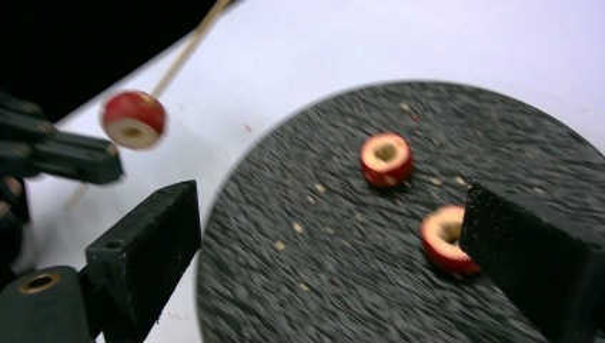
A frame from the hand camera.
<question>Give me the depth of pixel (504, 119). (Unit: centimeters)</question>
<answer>The distance from the camera to pixel (504, 119) is 16.8 centimeters.</answer>
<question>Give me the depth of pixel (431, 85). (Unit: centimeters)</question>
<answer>Relative to the camera, pixel (431, 85) sits at a depth of 19.8 centimeters.</answer>
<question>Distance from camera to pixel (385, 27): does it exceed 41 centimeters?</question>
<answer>no</answer>
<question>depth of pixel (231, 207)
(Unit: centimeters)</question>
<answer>The depth of pixel (231, 207) is 19.7 centimeters.</answer>
